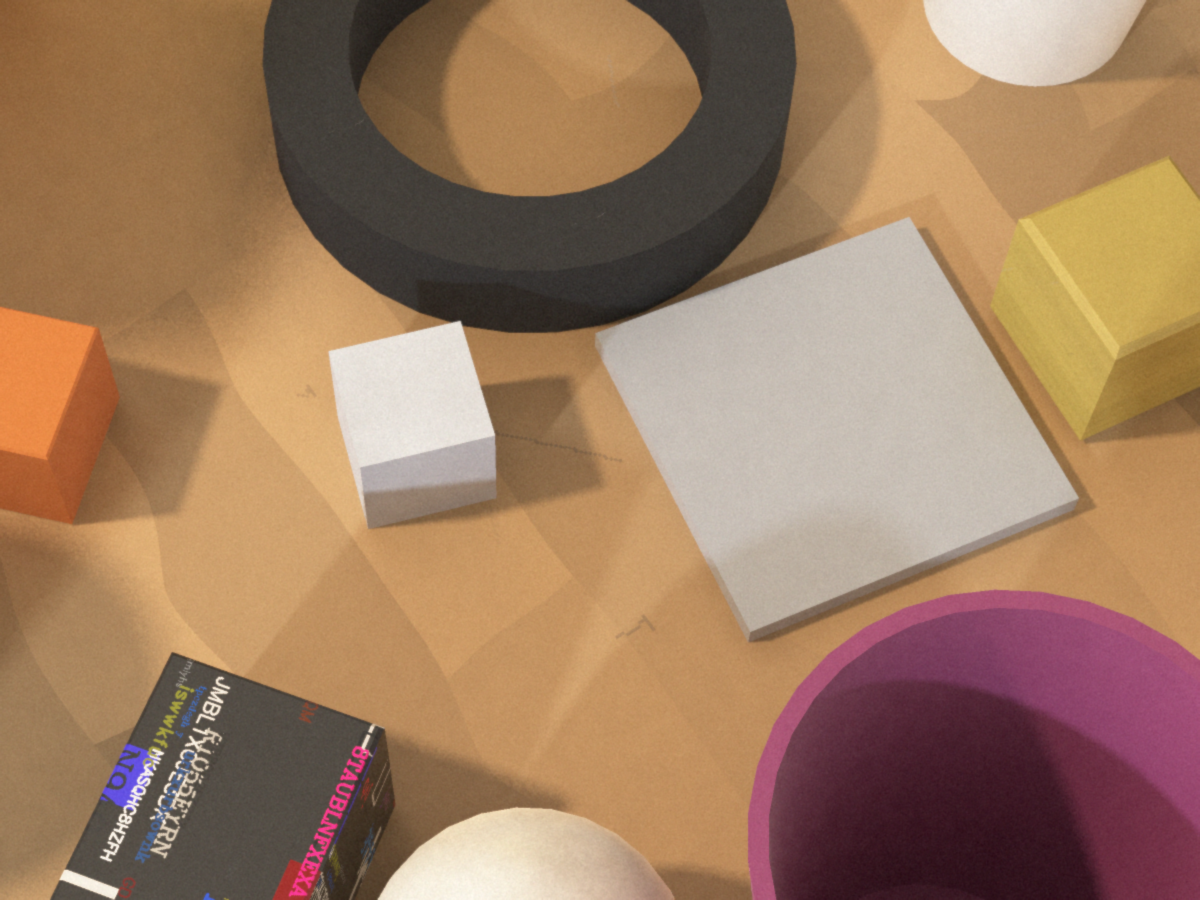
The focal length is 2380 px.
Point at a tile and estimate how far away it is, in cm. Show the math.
Pixel: (832, 427)
Opposite edges: (669, 488), (993, 356)
Size in pixels = √((993 - 669)² + (488 - 356)²) = 350 px
Actual size ≈ 7.4 cm
Distance from the camera = focal length × actual size / size in pixels = 2380 × 7.4 / 350 = 50.3 cm
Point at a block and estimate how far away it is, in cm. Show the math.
Pixel: (1109, 296)
Opposite edges: (1070, 197), (1163, 402)
Size in pixels = √((1163 - 1070)² + (402 - 197)²) = 225 px
Actual size ≈ 4.7 cm
Distance from the camera = focal length × actual size / size in pixels = 2380 × 4.7 / 225 = 49.7 cm
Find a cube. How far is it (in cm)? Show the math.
Pixel: (414, 424)
Opposite edges: (394, 336), (437, 511)
Size in pixels = √((437 - 394)² + (511 - 336)²) = 180 px
Actual size ≈ 3.6 cm
Distance from the camera = focal length × actual size / size in pixels = 2380 × 3.6 / 180 = 47.6 cm
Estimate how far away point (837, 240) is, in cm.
50.5
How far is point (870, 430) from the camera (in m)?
0.477
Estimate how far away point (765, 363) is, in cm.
48.4
